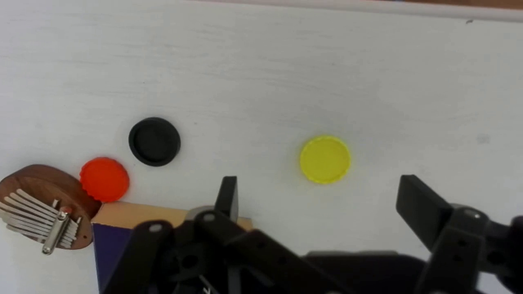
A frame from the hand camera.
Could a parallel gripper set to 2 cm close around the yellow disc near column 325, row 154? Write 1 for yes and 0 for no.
0
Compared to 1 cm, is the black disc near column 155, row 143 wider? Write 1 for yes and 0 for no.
1
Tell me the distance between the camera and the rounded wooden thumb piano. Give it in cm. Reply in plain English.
Its depth is about 19.6 cm.
